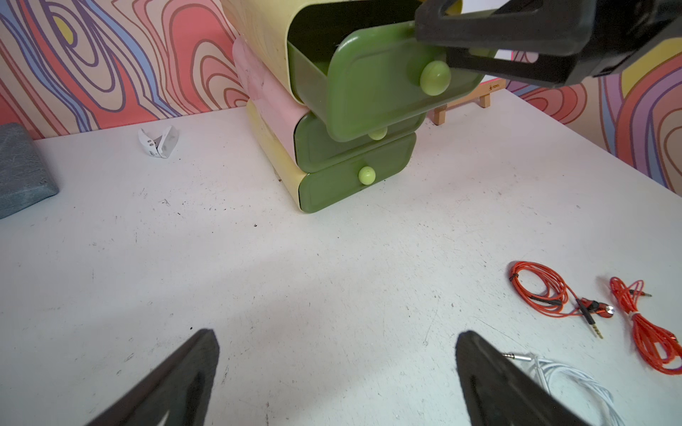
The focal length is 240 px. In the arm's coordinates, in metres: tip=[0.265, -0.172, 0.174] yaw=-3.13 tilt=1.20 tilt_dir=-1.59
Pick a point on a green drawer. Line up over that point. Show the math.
Green drawer: pixel (332, 184)
Going straight down, the gripper lands at: (329, 395)
Gap right in the picture: about -0.006 m
Gap up in the picture: about 0.204 m
Picture right, in the arm's axes = (cos(yaw), sin(yaw)) = (cos(-3.13), sin(-3.13)) = (-1.000, -0.012)
Picture up, in the arm's axes = (-sin(yaw), cos(yaw)) = (0.012, -1.000)
Move = gap right * picture right + gap up * picture up = -0.006 * (-1.000, -0.012) + 0.204 * (0.012, -1.000) = (0.008, -0.204) m
New position = tip + move = (0.265, -0.172) + (0.008, -0.204) = (0.273, -0.376) m
Distance to move = sqrt(0.008^2 + (-0.204)^2) = 0.204 m
Lined up already (within 0.02 m)? 0.204 >= 0.02, so no
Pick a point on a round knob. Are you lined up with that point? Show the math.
Round knob: pixel (434, 80)
Going straight down, the gripper lands at: (329, 395)
Gap right in the picture: about 0.069 m
Gap up in the picture: about 0.168 m
Picture right, in the arm's axes = (cos(yaw), sin(yaw)) = (cos(-3.13), sin(-3.13)) = (-1.000, -0.012)
Picture up, in the arm's axes = (-sin(yaw), cos(yaw)) = (0.012, -1.000)
Move = gap right * picture right + gap up * picture up = 0.069 * (-1.000, -0.012) + 0.168 * (0.012, -1.000) = (-0.067, -0.169) m
New position = tip + move = (0.265, -0.172) + (-0.067, -0.169) = (0.198, -0.341) m
Distance to move = sqrt((-0.067)^2 + (-0.169)^2) = 0.182 m
Lined up (within 0.02 m)? 0.182 >= 0.02, so no
